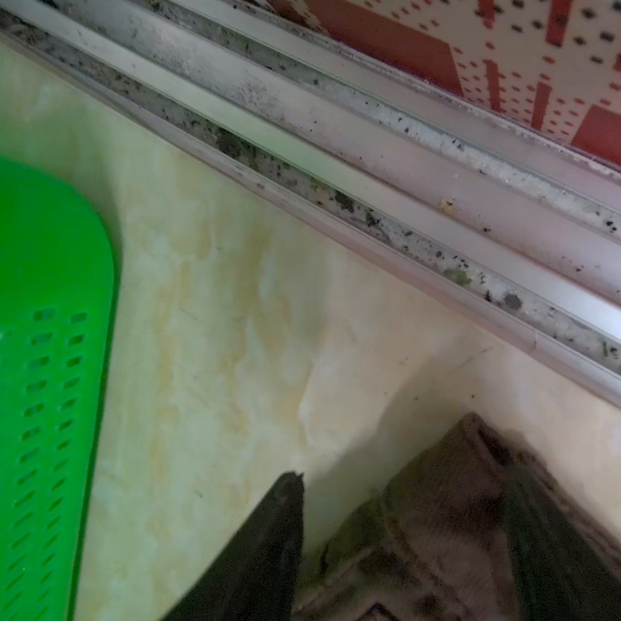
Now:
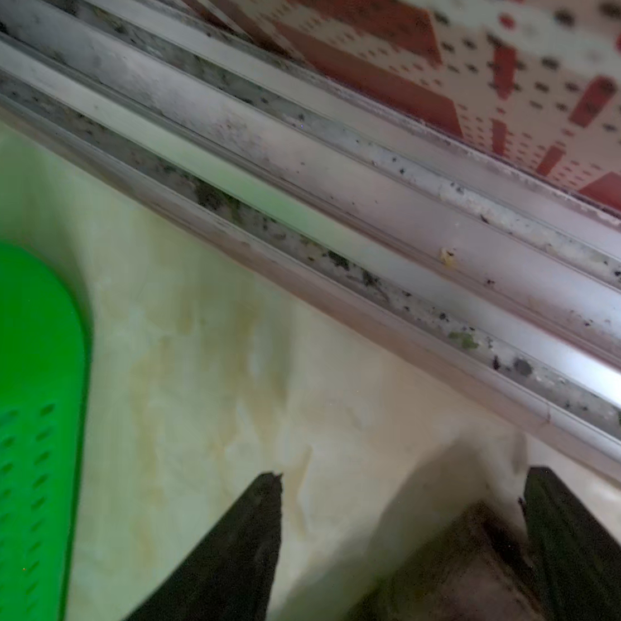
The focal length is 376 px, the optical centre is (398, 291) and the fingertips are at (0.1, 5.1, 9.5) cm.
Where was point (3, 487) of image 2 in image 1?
[40, 378]
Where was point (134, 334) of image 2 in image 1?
[158, 261]
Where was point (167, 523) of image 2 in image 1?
[180, 438]
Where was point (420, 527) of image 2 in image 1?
[412, 437]
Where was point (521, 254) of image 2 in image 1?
[517, 204]
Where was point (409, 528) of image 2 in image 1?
[402, 438]
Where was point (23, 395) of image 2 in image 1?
[59, 298]
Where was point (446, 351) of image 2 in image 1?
[442, 284]
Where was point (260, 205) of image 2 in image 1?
[277, 150]
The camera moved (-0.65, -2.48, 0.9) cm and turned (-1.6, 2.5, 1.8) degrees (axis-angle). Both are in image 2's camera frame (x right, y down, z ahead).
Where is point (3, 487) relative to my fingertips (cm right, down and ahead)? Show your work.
Match in image 1: (40, 378)
Lens distortion: small
Corrected for the turn = (40, 378) rotated by (1.6, -2.5, -1.8) degrees = (13, 382)
Shift in y = 382 - 487 = -105 px
Pixels from centre = 382 - 291 = 91 px
Depth = (focal length * move down - pixels from centre * move ahead) / shift = (376 * (-2.48) - 91 * 0.9) / (-105) = (-932.48 - 81.9) / (-105) = -1014.38 / (-105) = 9.7 cm
Right of the camera ~ -10.3 cm
Down from the camera ~ 4.7 cm
Offset = (right, down, depth) - fingertips = (-10.3, 4.7, 9.7) - (0.1, 5.1, 9.5) = (-10.4, -0.4, 0.2) cm
Between the fingers? no
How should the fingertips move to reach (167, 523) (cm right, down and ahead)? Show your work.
Match in image 1: (180, 438)
Lens distortion: small
Corrected for the turn = (180, 438) rotated by (1.6, -2.5, -1.8) degrees = (165, 437)
Shift in y = 437 - 523 = -86 px
Pixels from centre = 437 - 291 = 146 px
Depth = (focal length * move down - pixels from centre * move ahead) / shift = (376 * (-2.48) - 146 * 0.9) / (-86) = (-932.48 - 131.4) / (-86) = -1063.88 / (-86) = 12.4 cm
Right of the camera ~ -7.7 cm
Down from the camera ~ 7.2 cm
Offset = (right, down, depth) - fingertips = (-7.7, 7.2, 12.4) - (0.1, 5.1, 9.5) = (-7.8, 2.1, 2.9) cm
Between the fingers? no
